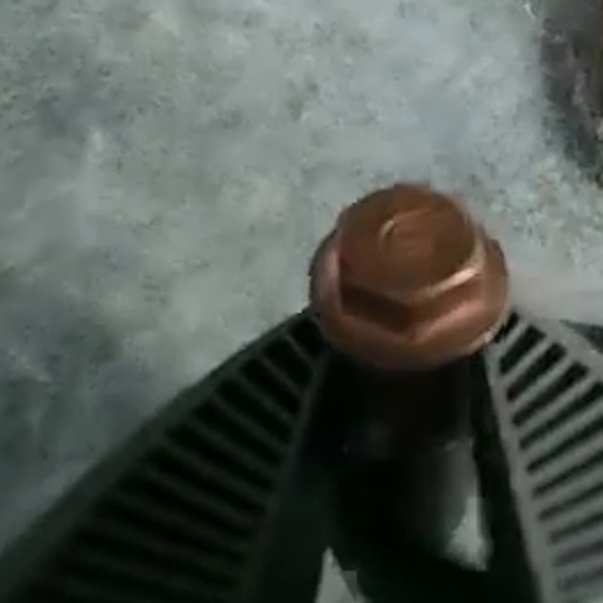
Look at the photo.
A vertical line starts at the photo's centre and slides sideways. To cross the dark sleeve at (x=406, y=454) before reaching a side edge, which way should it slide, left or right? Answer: Right.
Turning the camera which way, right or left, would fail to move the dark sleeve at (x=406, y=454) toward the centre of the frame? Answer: Left.
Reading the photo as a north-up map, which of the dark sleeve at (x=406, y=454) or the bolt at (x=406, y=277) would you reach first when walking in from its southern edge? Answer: The dark sleeve.
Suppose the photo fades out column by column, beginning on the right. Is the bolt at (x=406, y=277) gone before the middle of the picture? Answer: Yes.
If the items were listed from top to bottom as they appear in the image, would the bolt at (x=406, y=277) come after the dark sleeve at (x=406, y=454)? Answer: No.
